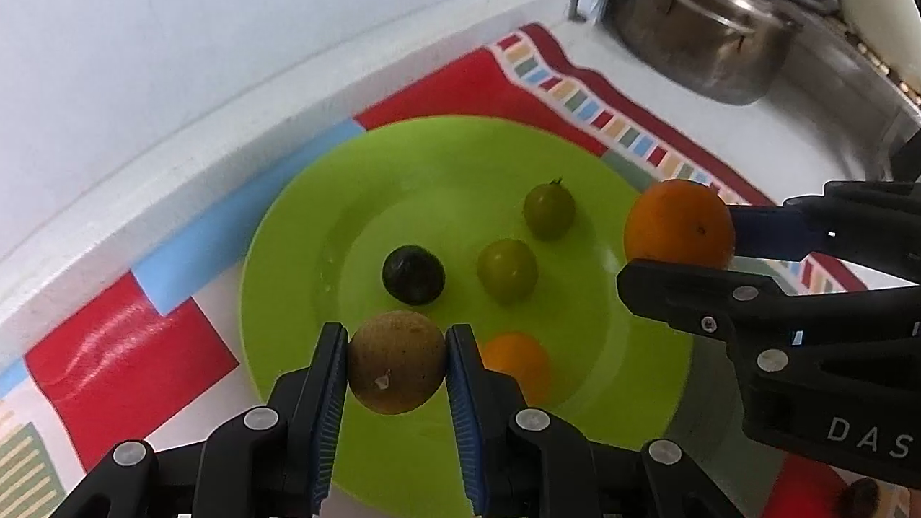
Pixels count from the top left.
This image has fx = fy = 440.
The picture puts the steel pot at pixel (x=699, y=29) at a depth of 27.9 cm.
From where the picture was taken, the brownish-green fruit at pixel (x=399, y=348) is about 10.2 cm away.
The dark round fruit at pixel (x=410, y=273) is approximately 2.9 cm in width.
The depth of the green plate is 24.5 cm.
